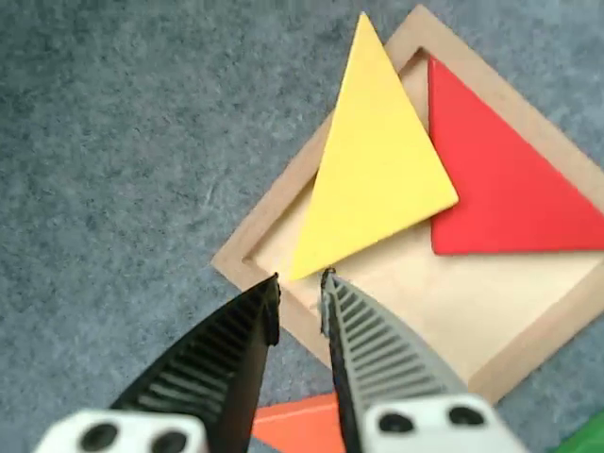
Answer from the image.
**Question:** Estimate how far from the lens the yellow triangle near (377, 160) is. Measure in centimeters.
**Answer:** about 15.1 cm

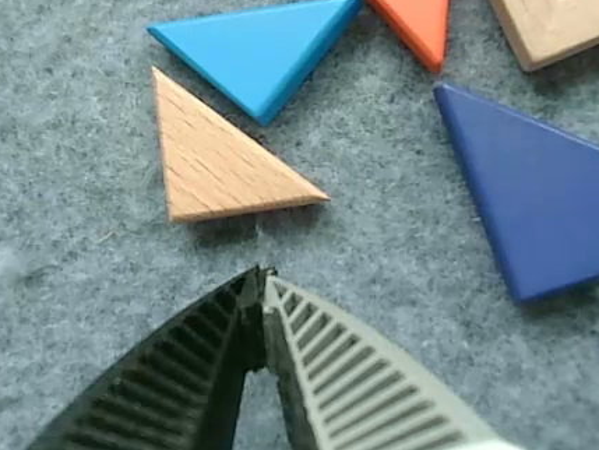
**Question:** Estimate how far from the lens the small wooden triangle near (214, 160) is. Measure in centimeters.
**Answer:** about 13.3 cm

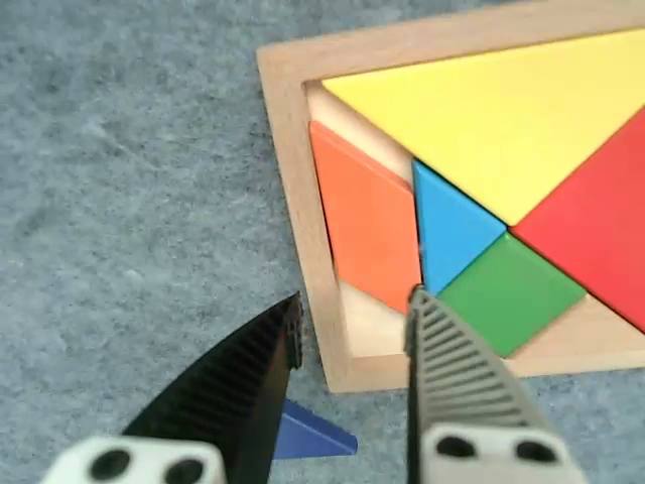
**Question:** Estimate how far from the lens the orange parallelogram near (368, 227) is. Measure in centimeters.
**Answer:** about 13.5 cm

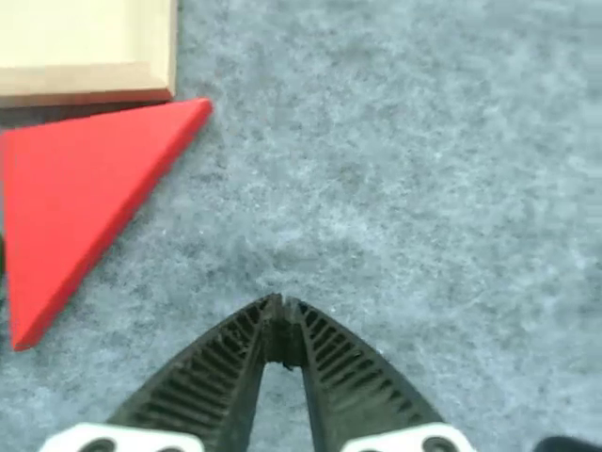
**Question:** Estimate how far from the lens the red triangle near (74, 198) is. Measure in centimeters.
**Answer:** about 13.1 cm

